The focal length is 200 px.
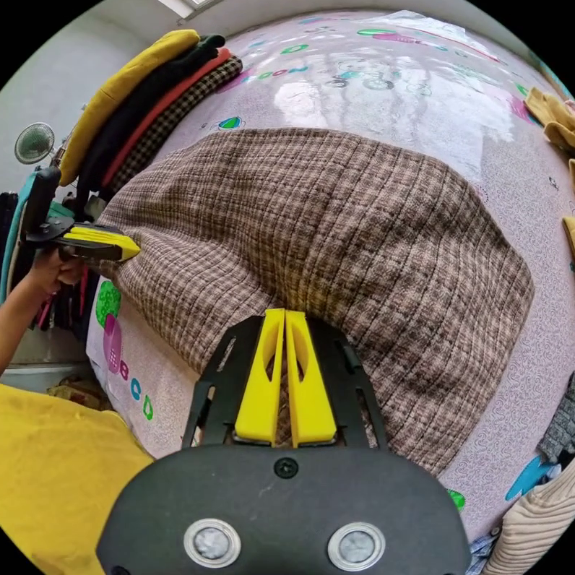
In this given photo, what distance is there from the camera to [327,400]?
0.217ft

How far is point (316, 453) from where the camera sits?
0.04m

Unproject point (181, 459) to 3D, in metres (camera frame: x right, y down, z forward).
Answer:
(-0.029, 0.045, 0.037)

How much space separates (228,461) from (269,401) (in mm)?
27

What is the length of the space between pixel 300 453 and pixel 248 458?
0.047 ft

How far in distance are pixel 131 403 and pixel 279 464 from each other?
14.84 inches

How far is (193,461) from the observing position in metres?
0.04

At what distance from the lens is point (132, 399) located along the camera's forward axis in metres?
0.25

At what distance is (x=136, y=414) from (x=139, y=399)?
0.04m

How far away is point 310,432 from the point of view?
5.5 cm

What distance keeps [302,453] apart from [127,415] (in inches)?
16.28

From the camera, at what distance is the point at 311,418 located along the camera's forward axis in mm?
60

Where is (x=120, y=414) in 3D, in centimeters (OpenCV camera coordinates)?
(-33.2, 24.1, 26.5)

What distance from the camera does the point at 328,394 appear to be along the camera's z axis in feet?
0.22

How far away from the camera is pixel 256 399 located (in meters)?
0.07

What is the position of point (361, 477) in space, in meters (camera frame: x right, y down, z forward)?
(0.020, 0.048, 0.035)

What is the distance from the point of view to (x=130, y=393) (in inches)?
10.06
